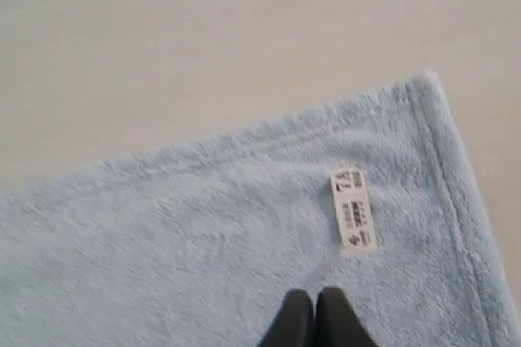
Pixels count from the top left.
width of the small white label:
2.0 centimetres
